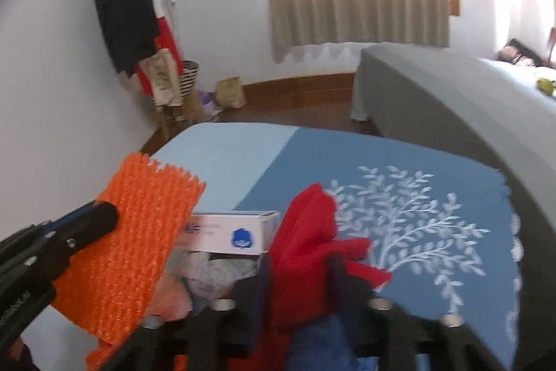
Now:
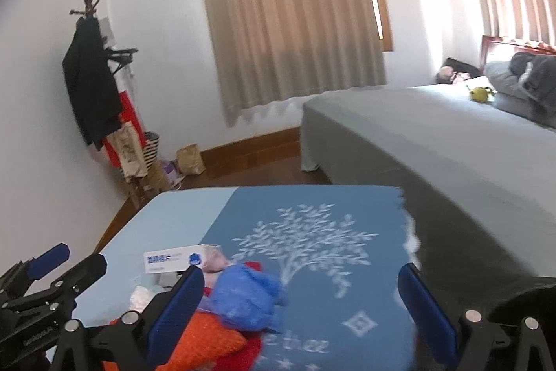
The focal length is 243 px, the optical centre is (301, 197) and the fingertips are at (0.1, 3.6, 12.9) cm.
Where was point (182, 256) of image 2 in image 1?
[220, 230]
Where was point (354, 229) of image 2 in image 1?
[461, 216]
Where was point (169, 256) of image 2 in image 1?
[201, 226]
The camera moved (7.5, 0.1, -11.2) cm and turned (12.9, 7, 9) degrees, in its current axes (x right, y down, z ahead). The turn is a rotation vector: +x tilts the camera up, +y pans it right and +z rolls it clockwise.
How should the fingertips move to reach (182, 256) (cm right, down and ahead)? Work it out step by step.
Match in image 1: (220, 230)
Lens distortion: too large to triangulate
Estimated depth ≈ 27.3 cm
Right of the camera ≈ -15.1 cm
Down from the camera ≈ 7.5 cm
Offset = (right, down, depth) − fingertips = (-15.1, 7.5, 27.3) − (0.1, 3.6, 12.9) = (-15.2, 3.9, 14.4) cm
Between the fingers? no
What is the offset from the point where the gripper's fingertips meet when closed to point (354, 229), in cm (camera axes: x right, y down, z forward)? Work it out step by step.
Match in image 1: (461, 216)
Lens distortion: too large to triangulate
Estimated depth ≈ 34.4 cm
Right of the camera = (x − centre x) × depth ÷ focal length = (354 − 301) × 34.4 ÷ 243 = 7.5 cm
Down from the camera = (y − centre y) × depth ÷ focal length = (229 − 197) × 34.4 ÷ 243 = 4.5 cm
Offset = (right, down, depth) − fingertips = (7.5, 4.5, 34.4) − (0.1, 3.6, 12.9) = (7.4, 0.9, 21.5) cm
Between the fingers? no
